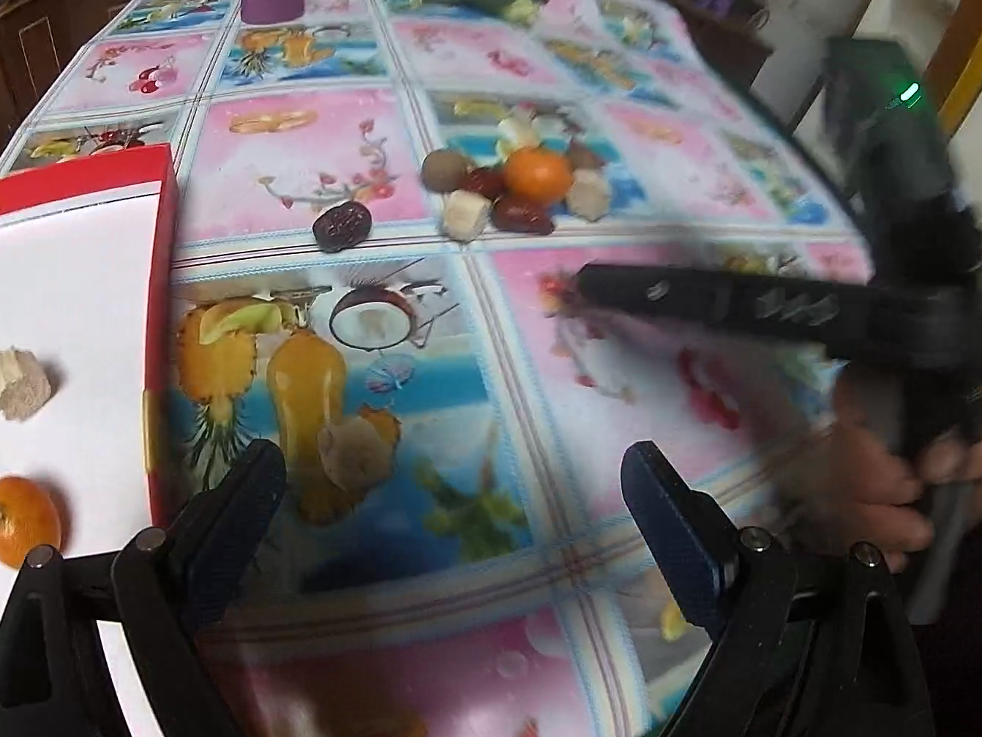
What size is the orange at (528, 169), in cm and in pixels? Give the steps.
Physical size ~ 3.5 cm
Edges: (506, 159), (569, 188)
Size in pixels = sqrt((569 - 506)**2 + (188 - 159)**2) = 69 px
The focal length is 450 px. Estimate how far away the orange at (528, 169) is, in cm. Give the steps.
Depth = focal length * physical size / size in pixels = 450 * 3.5 / 69 = 22.8 cm
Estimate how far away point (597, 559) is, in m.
0.136
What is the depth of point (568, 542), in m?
0.138
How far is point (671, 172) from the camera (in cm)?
29.0
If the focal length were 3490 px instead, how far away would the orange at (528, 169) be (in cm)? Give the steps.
Depth = focal length * physical size / size in pixels = 3490 * 3.5 / 69 = 177.0 cm
